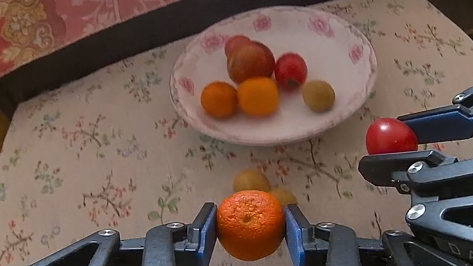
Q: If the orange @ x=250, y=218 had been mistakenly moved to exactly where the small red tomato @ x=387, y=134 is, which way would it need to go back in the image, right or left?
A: Left
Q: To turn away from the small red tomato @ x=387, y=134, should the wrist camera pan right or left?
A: Left
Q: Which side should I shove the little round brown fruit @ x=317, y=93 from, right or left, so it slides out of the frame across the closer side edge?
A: Left
